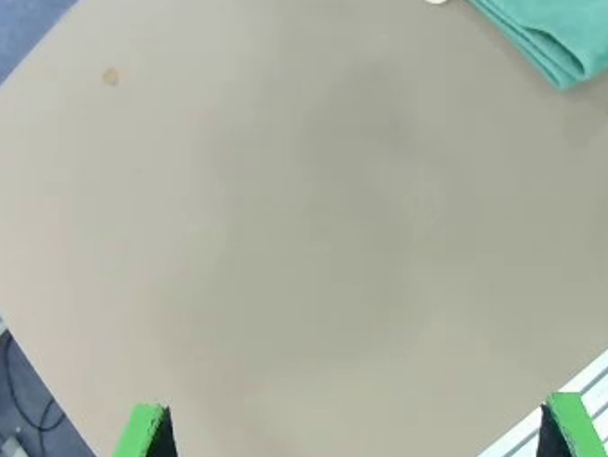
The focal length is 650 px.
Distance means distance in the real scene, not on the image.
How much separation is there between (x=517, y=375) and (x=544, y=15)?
318 mm

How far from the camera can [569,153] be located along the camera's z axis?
1.716 ft

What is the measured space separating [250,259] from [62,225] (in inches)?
8.15

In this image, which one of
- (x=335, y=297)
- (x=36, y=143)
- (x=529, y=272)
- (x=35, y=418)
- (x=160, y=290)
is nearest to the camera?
(x=529, y=272)

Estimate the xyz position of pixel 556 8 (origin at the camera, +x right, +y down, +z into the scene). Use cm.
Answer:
(22.3, -19.8, 52.9)

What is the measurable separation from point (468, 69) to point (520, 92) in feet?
0.165

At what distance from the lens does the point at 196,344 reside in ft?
1.948

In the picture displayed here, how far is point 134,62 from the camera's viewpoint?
624 mm

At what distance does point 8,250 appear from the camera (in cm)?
65.0

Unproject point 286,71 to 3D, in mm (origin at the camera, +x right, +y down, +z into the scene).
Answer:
(-17, -144, 585)

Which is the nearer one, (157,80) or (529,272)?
(529,272)

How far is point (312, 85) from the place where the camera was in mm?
579

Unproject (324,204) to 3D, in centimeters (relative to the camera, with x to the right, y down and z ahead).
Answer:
(1.8, -2.1, 57.1)

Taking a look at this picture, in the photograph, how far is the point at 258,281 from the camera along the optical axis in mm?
583

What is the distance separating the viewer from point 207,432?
587 millimetres

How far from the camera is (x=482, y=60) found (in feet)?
1.785

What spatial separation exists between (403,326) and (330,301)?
6.8 cm

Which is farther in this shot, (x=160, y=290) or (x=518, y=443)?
(x=518, y=443)

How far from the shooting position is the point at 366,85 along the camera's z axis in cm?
56.8

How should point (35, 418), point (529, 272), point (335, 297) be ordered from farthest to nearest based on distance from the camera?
point (35, 418)
point (335, 297)
point (529, 272)

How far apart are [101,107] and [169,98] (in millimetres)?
77

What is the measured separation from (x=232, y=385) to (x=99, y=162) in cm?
25.3

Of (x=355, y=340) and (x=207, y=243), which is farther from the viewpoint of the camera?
(x=207, y=243)
